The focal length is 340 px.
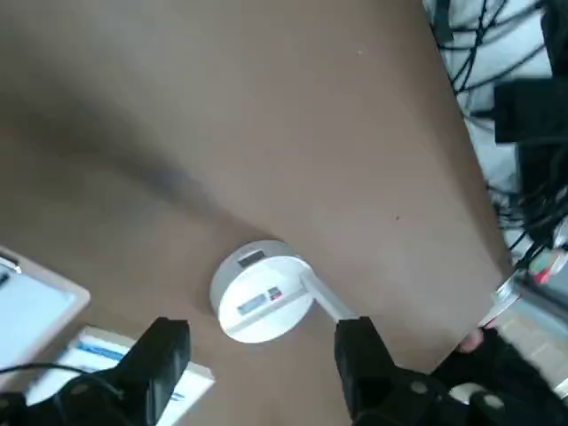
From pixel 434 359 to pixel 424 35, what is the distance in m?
0.633

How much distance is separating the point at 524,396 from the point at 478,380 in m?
0.115

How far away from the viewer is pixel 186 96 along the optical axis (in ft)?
0.938

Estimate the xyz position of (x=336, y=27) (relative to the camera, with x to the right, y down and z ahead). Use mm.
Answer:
(47, -178, 319)

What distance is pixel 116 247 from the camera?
0.313m

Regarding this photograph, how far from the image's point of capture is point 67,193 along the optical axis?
27.6 cm

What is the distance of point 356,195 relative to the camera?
1.378 ft

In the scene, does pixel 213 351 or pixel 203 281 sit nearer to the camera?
pixel 203 281

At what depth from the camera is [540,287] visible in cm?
67.7

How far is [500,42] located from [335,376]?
539 mm

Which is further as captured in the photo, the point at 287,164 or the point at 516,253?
the point at 516,253

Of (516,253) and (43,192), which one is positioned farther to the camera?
(516,253)

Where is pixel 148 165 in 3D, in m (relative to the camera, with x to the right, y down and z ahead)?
(-0.119, -0.044, 0.296)

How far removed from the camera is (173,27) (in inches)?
10.30

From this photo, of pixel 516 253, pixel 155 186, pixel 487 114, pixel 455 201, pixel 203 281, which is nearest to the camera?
pixel 155 186

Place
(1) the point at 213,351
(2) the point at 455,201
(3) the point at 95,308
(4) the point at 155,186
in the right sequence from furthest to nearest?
1. (2) the point at 455,201
2. (1) the point at 213,351
3. (3) the point at 95,308
4. (4) the point at 155,186

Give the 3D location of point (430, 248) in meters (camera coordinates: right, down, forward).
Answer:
(0.228, 0.051, 0.541)

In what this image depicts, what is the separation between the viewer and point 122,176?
0.289m

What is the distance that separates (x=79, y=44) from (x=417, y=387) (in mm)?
289

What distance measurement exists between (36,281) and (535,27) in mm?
625

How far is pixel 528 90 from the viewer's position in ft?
1.470

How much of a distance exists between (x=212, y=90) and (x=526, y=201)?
21.31 inches

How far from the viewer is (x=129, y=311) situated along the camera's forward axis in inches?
13.65
